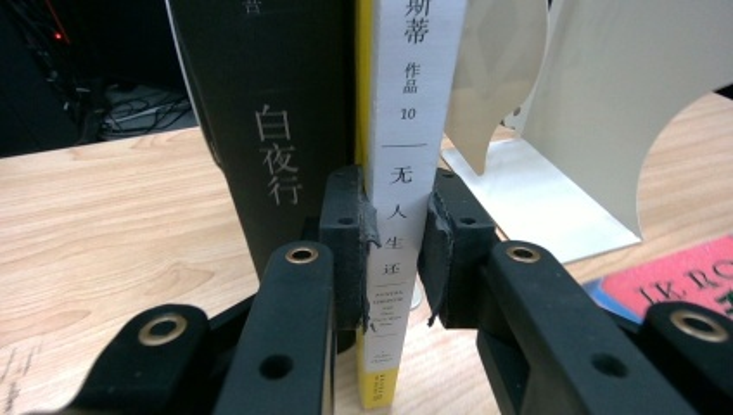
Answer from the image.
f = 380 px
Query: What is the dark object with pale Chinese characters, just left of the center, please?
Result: A black book
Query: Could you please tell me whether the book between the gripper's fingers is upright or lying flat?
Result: The book between the fingers is standing upright.
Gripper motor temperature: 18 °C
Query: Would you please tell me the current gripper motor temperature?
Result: The gripper motor temperature is 18 °C.
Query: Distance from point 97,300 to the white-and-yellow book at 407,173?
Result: ~21.4 cm
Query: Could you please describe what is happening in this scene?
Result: A black two-fingered gripper is positioned around a slim book with Chinese characters on its spine, above a light wooden surface. Other items are around it, including a dark book, a pale curved stand and a partly visible red item, with some cables in the dark background.
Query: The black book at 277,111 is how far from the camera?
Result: ~9.8 cm
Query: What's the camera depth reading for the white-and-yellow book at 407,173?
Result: ~8.6 cm
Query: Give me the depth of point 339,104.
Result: ~9.2 cm
